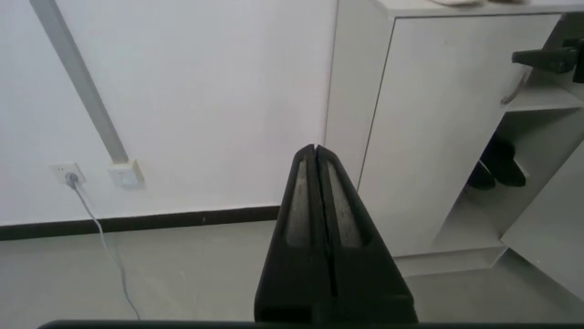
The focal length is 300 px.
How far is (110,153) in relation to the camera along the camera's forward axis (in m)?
0.81

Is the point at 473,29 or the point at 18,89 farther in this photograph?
the point at 18,89

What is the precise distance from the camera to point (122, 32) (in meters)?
0.65

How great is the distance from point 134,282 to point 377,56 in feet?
3.07

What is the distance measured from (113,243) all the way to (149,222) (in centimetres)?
13.8

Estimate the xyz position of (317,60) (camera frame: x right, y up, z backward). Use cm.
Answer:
(6.5, 26.7, -73.9)

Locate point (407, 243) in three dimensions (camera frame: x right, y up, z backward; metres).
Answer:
(0.322, -0.208, -0.820)

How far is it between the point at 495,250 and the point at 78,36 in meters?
1.30

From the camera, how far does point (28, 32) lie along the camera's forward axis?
2.045 ft

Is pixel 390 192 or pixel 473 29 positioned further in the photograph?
pixel 390 192

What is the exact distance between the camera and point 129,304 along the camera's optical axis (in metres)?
0.87

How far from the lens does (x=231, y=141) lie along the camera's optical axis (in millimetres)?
856

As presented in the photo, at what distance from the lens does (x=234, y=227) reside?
1.05m

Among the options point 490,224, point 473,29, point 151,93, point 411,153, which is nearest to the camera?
point 473,29

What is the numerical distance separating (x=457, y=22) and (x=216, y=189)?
0.78 metres

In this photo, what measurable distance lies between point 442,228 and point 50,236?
1.29 meters

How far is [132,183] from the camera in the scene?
875 mm

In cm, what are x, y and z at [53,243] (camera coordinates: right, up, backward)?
(-80.0, -25.3, -98.7)

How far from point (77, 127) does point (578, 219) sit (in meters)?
1.28

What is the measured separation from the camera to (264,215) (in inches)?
41.59

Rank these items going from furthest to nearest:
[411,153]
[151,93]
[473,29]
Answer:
[151,93]
[411,153]
[473,29]

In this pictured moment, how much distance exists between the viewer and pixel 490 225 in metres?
0.95

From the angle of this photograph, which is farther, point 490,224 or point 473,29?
point 490,224
